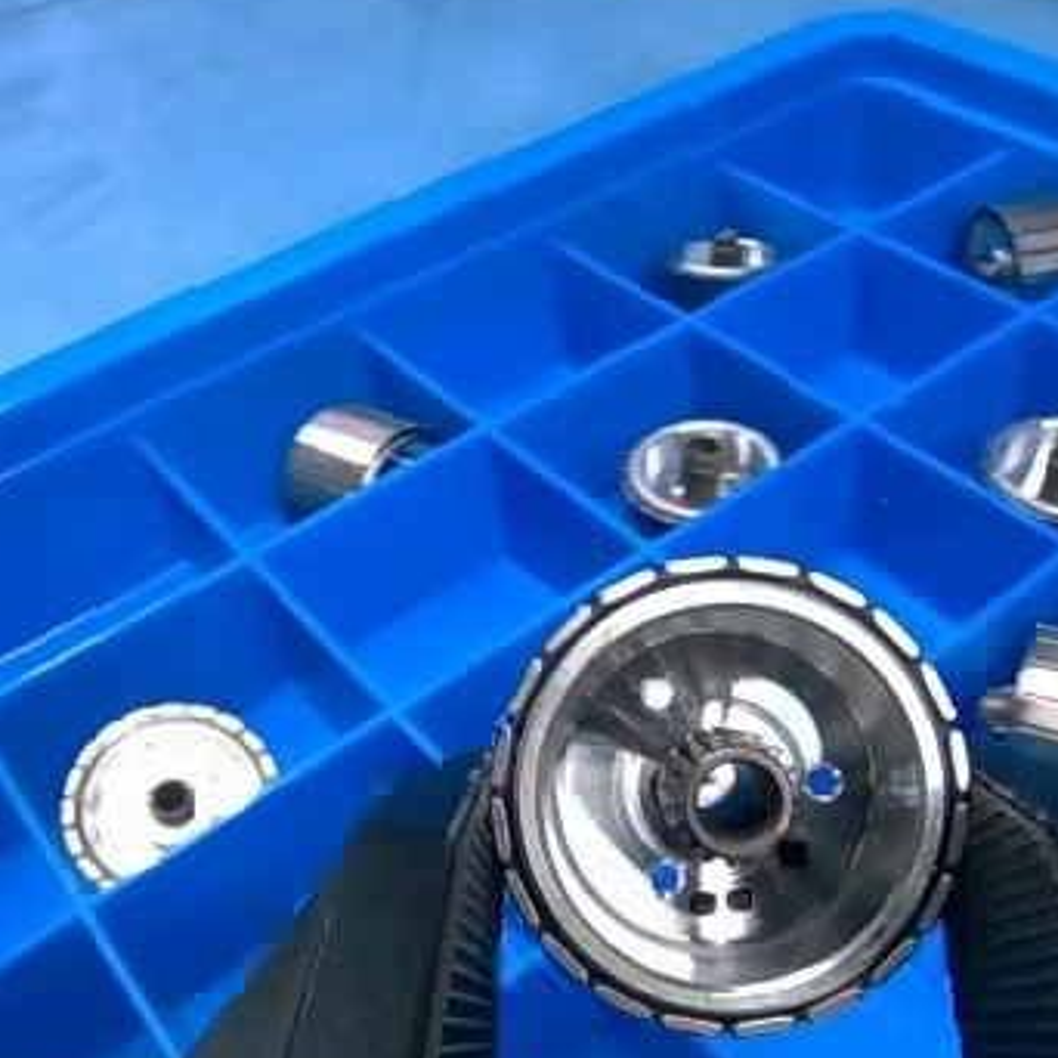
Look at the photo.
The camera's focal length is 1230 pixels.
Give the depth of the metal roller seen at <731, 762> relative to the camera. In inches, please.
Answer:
about 3.6 inches
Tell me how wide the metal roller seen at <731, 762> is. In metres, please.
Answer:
about 0.034 metres
